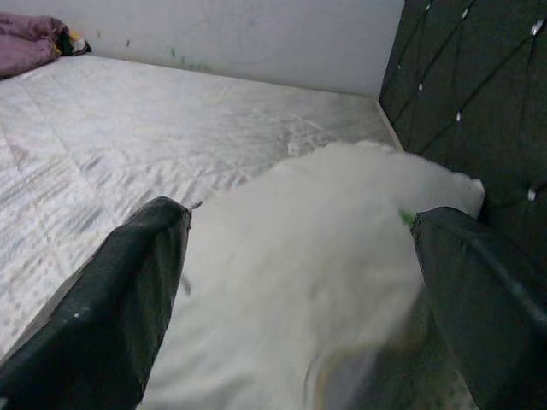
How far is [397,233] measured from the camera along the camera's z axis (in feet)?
1.21

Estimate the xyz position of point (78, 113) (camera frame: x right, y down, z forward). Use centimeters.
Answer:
(-52.6, -23.6, 91.3)

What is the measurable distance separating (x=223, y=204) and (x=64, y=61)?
123.2cm

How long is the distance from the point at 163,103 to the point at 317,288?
0.91 metres

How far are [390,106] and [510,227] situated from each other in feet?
2.47

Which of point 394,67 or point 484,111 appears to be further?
point 394,67

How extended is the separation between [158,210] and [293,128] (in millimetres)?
939

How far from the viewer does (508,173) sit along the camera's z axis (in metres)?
0.51

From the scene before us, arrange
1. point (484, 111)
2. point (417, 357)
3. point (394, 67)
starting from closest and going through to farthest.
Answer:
point (417, 357), point (484, 111), point (394, 67)

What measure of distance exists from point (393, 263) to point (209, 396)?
0.661 ft

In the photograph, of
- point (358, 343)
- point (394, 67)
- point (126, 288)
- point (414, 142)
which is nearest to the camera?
point (126, 288)

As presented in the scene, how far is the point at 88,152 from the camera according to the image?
0.75 meters

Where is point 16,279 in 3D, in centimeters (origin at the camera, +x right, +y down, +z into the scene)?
(-34.0, 10.2, 45.1)

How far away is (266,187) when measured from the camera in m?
0.46

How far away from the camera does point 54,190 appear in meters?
0.62

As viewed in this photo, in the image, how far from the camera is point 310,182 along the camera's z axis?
448mm

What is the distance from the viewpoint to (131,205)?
2.014 ft

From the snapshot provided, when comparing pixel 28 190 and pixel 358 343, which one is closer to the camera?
pixel 358 343

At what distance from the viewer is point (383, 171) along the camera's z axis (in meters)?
0.50

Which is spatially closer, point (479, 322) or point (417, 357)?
point (479, 322)

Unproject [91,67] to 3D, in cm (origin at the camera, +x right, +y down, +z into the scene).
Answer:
(-67.5, -49.5, 125.9)

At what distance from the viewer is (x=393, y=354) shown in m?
0.28

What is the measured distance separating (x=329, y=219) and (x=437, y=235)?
0.27 meters
